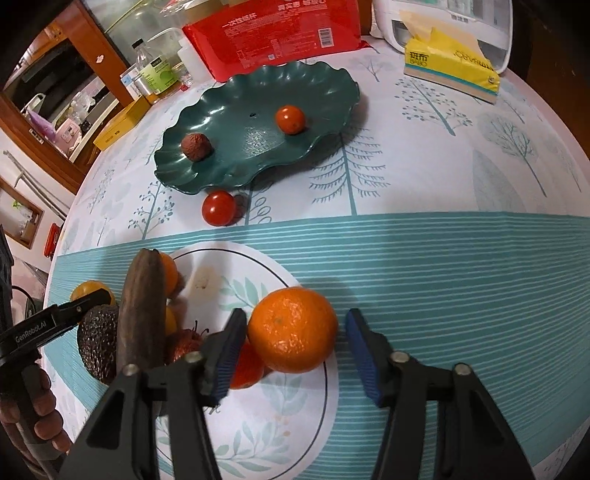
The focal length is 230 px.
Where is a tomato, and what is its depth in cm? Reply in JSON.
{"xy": [218, 211], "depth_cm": 15.7}
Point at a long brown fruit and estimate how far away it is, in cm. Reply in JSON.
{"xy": [142, 312], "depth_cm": 9.8}
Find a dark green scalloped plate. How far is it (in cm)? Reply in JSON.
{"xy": [234, 114], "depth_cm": 23.4}
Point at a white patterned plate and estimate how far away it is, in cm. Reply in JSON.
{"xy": [269, 430], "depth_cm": 10.9}
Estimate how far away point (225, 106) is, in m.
0.250
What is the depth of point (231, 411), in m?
0.119
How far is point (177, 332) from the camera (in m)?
0.128
